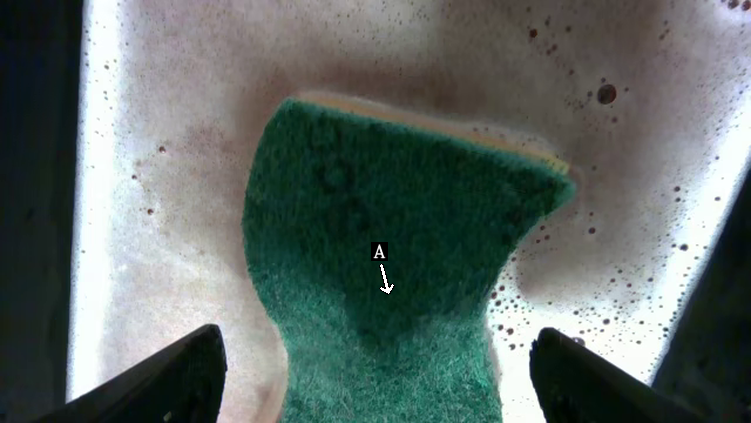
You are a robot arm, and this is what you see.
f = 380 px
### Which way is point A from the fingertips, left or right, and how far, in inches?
0.1 inches to the right

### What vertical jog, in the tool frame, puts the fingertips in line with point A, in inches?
0.7 inches up

